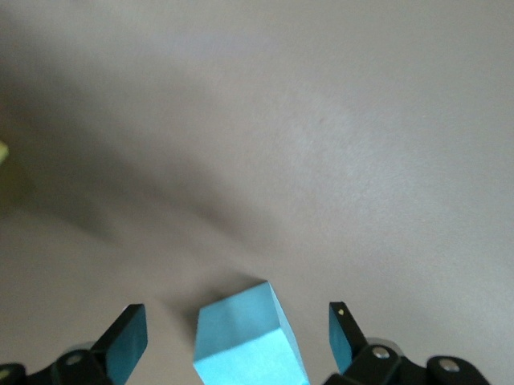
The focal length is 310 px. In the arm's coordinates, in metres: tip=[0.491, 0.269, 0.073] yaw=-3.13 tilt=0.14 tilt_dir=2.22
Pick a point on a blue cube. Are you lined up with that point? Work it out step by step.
Blue cube: at (249, 344)
Going straight down, the gripper lands at: (235, 250)
Error right in the image ≈ 0.007 m
Error up in the image ≈ -0.041 m
Image right, in the arm's axes = (cos(yaw), sin(yaw)) = (cos(-3.13), sin(-3.13)) = (-1.000, -0.012)
Image up, in the arm's axes = (-sin(yaw), cos(yaw)) = (0.012, -1.000)
Move = error right × image right + error up × image up = 0.007 × (-1.000, -0.012) + (-0.041) × (0.012, -1.000) = (-0.007, 0.041) m
New position = tip + move = (0.491, 0.269) + (-0.007, 0.041) = (0.484, 0.310) m
Length of the move = √((-0.007)² + 0.041²) = 0.042 m
Lined up (within 0.02 m)? 0.042 ≥ 0.02, so no
